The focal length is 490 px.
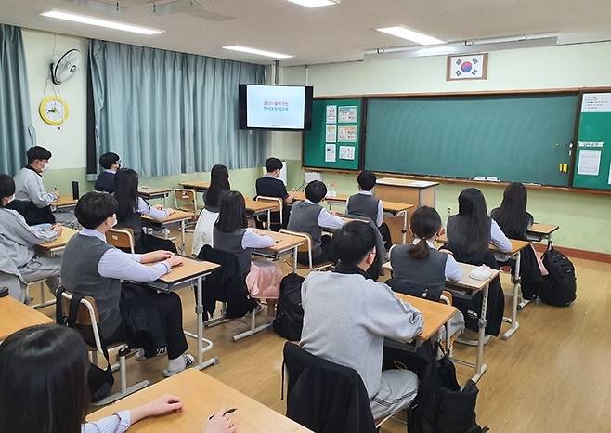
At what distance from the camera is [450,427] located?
226 cm

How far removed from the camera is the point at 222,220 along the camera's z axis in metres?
3.50

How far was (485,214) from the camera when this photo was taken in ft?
11.5

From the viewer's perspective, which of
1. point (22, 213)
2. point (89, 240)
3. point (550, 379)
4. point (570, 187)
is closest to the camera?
point (89, 240)

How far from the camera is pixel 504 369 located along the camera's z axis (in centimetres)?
333

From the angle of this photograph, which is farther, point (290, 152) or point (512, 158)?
point (290, 152)

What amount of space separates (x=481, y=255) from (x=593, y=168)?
3.56 meters

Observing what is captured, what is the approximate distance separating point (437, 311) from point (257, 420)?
4.09 feet

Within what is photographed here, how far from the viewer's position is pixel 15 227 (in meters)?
3.37

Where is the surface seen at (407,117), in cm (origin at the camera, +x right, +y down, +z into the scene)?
(156, -152, 746)

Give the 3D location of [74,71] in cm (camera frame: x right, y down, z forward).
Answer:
(-297, -187, 627)

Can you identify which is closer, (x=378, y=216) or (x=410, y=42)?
(x=378, y=216)

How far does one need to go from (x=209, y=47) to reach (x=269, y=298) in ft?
15.4

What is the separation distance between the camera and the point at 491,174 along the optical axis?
22.3 ft

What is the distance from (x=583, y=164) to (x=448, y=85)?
2.08 meters

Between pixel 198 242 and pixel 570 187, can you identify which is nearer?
pixel 198 242

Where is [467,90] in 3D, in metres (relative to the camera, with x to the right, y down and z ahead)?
(2.28, -1.77, 6.84)

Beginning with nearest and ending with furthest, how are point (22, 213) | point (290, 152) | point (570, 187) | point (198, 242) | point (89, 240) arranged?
point (89, 240)
point (198, 242)
point (22, 213)
point (570, 187)
point (290, 152)

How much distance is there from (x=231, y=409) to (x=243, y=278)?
2081 millimetres

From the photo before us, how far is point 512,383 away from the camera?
314 cm

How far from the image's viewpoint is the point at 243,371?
3244mm

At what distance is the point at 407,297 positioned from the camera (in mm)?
2535

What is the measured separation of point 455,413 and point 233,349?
1.80 metres
